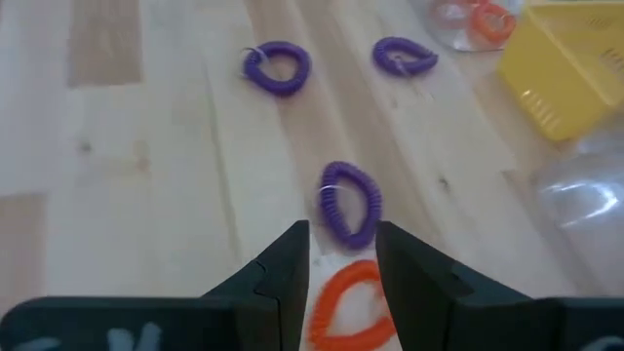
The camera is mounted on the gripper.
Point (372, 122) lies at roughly 9.2 inches from the camera.
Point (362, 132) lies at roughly 9.0 inches from the camera.
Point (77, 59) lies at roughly 8.4 inches from the camera.
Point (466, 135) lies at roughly 9.6 inches from the camera.
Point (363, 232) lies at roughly 7.3 inches from the camera.
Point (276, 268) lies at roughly 2.8 inches from the camera.
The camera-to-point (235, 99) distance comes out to 8.7 inches.
